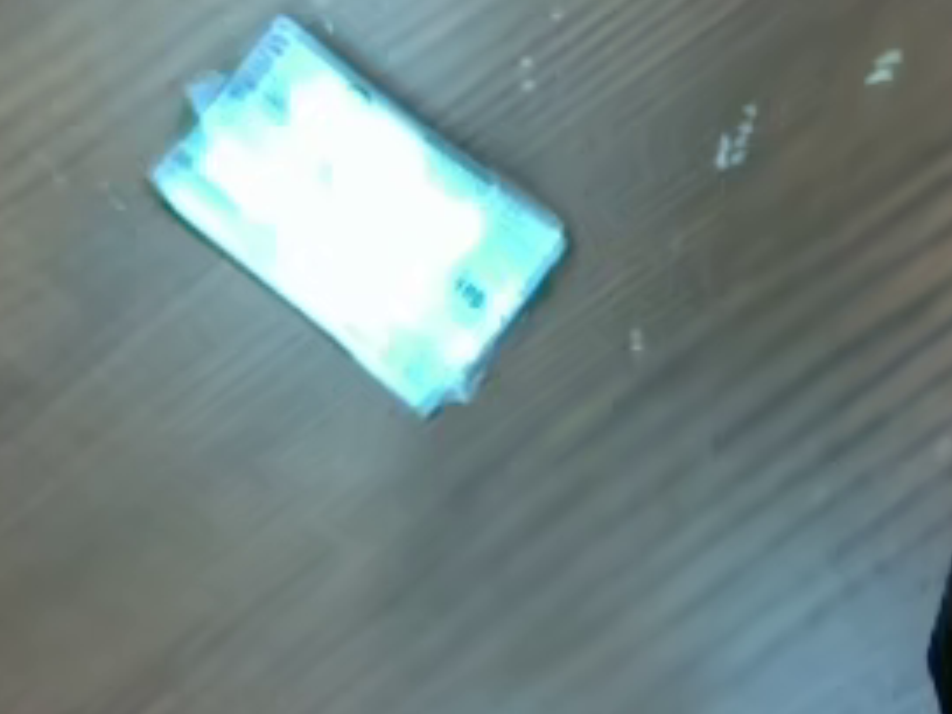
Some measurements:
Along its longest axis, the small green-and-white packet at (358, 222) measures 0.102 m.
The small green-and-white packet at (358, 222) is roughly 0.051 m across.
